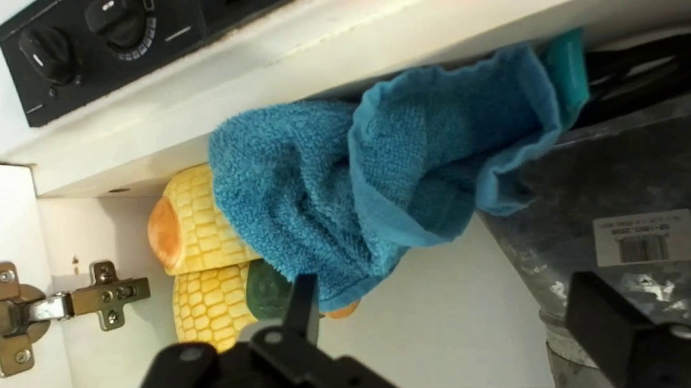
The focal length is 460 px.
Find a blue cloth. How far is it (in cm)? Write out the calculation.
Pixel: (353, 182)
Edge pixels: (233, 225), (553, 142)
Apparent span = √((553 − 233)² + (225 − 142)²) = 331 px
Actual span ≈ 14.9 cm
Depth = focal length × actual span / apparent span = 460 × 14.9 / 331 = 20.7 cm
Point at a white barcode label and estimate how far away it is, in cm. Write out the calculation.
Pixel: (641, 238)
Edge pixels: (642, 214), (648, 263)
Apparent span = √((648 − 642)² + (263 − 214)²) = 49 px
Actual span ≈ 3.0 cm
Depth = focal length × actual span / apparent span = 460 × 3.0 / 49 = 28.2 cm
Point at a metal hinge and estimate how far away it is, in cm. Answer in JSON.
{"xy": [21, 311], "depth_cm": 28.0}
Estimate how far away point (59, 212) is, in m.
0.315
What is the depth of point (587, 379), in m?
0.299
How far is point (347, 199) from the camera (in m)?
0.208
